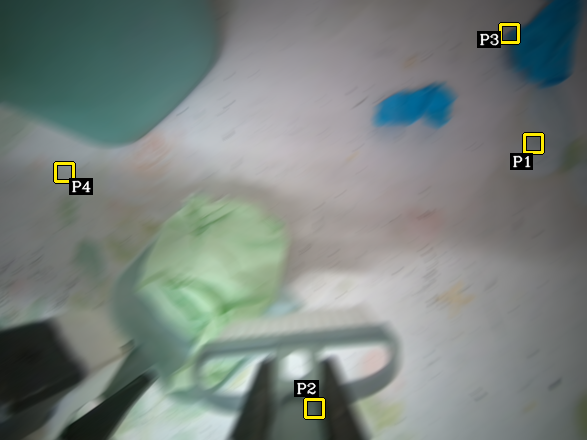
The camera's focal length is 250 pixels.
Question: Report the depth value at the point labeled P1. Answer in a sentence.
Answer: The point labeled P1 sits about 218 mm away.

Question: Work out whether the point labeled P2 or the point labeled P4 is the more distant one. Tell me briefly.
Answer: the point labeled P4

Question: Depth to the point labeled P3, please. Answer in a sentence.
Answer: The camera is 233 mm from the point labeled P3.

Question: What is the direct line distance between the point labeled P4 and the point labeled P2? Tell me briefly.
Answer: Somewhere around 351 mm.

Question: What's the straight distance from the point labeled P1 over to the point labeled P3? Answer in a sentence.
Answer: I get 98 mm.

